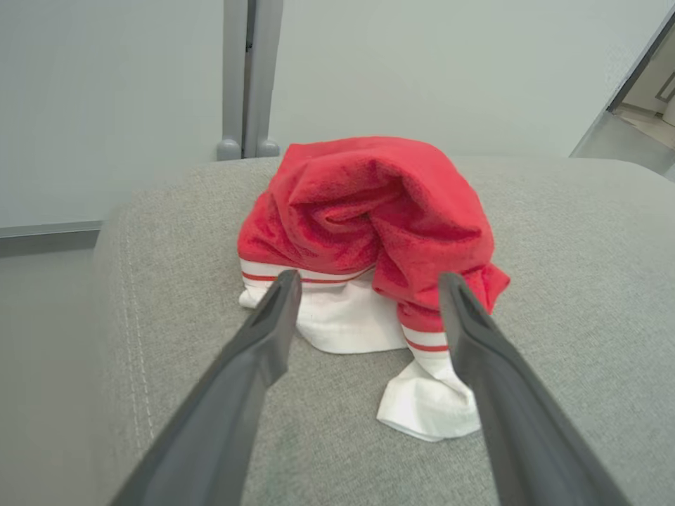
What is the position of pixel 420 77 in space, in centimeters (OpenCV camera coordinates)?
(16.1, -34.1, 65.6)

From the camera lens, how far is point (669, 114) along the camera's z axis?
321.5 cm

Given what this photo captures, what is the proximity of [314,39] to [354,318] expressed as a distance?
50.7cm

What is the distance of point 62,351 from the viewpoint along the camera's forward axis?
509mm

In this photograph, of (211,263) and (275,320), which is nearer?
(275,320)

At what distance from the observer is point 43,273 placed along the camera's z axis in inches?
23.25

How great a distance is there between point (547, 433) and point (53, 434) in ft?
1.897

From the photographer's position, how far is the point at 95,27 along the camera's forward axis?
1.425 feet

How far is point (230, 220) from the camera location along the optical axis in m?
0.279

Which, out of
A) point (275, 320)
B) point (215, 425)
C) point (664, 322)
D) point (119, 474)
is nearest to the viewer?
point (215, 425)

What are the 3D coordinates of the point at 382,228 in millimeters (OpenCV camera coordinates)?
(25, -13, 186)

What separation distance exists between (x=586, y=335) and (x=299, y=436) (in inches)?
9.13

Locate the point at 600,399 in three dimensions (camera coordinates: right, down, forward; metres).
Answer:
(0.177, 0.099, 0.218)

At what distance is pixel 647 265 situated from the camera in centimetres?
35.9

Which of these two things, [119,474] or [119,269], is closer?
[119,474]

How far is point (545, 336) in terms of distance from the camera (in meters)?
0.246

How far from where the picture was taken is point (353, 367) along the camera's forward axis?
20.0cm

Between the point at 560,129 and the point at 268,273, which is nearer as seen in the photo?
the point at 268,273

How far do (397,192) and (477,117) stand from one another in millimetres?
733

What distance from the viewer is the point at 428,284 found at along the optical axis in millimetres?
171

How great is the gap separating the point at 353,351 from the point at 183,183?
0.221 meters

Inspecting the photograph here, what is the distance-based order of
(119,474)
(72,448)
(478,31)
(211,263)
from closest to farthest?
(119,474), (211,263), (72,448), (478,31)

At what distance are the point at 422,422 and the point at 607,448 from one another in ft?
0.403
